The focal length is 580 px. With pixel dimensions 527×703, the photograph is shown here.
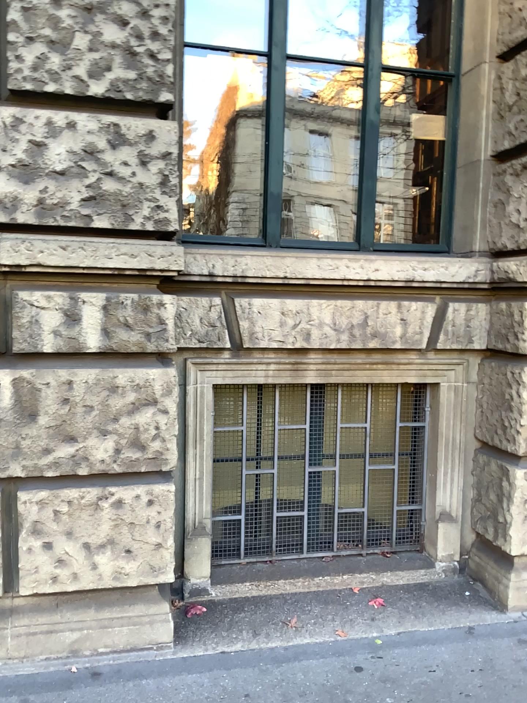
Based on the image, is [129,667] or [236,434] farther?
[236,434]

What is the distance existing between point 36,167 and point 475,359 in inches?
92.6

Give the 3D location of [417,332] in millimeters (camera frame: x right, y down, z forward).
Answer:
(813, -60, 3059)

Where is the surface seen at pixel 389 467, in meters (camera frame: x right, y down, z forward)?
(0.72, 0.69, 3.27)

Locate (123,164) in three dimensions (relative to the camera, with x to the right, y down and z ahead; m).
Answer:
(-0.56, -0.72, 2.35)

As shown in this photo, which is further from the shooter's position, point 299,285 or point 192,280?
point 299,285

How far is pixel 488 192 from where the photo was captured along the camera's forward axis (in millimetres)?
3098

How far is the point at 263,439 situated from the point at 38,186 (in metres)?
1.66

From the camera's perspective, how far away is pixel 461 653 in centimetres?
260

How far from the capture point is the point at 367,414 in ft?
10.6

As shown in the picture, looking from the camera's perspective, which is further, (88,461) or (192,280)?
(192,280)

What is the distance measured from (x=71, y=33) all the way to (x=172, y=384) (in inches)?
57.9

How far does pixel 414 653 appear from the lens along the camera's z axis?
260 centimetres

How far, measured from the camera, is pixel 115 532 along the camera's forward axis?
2.48m

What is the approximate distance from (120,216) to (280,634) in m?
2.00

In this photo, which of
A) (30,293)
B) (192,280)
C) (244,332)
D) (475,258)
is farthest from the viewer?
(475,258)

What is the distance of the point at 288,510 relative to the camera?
10.5 ft

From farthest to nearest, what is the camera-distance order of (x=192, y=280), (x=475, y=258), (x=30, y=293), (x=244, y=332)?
(x=475, y=258), (x=244, y=332), (x=192, y=280), (x=30, y=293)

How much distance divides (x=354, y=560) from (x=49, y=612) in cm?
161

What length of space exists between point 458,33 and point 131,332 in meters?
2.49

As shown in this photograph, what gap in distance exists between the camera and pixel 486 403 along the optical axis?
10.4ft

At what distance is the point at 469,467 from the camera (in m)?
3.22

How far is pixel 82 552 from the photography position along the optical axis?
8.07 feet
